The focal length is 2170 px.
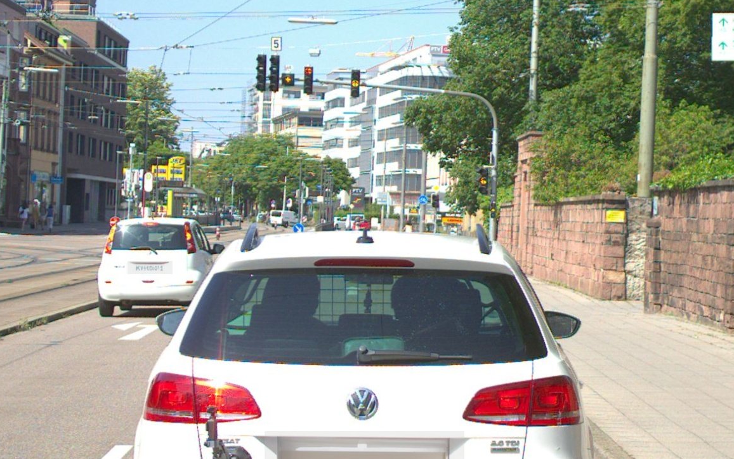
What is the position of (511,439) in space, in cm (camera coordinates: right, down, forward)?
(48, 70, 730)

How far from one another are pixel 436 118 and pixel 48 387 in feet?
198

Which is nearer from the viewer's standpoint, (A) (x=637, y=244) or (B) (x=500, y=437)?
(B) (x=500, y=437)

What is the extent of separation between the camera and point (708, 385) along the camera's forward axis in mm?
17916

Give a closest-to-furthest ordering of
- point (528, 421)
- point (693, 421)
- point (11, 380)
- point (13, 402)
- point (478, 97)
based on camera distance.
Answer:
point (528, 421)
point (693, 421)
point (13, 402)
point (11, 380)
point (478, 97)

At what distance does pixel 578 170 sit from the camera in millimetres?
50162

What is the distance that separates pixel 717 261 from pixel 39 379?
1445 centimetres

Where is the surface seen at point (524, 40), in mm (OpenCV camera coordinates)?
(5379, -6401, 74463)

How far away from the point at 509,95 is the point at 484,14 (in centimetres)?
670

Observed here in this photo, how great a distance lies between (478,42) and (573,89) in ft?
16.7

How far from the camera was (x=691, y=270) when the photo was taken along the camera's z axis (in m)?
33.7

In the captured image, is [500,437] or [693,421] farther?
[693,421]

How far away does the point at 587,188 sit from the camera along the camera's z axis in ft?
156

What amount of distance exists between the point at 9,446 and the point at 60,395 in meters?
4.17

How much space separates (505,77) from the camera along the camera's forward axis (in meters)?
75.3

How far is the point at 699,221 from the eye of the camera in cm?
3309

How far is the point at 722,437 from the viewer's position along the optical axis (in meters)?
14.2

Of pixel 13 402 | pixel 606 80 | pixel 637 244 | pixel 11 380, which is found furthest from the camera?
pixel 606 80

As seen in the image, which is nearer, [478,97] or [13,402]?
[13,402]

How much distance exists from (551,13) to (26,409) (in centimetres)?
5772

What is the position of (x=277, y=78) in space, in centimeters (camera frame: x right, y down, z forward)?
(-263, -442, 6420)

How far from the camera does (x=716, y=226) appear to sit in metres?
31.2

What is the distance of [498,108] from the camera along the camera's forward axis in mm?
73640
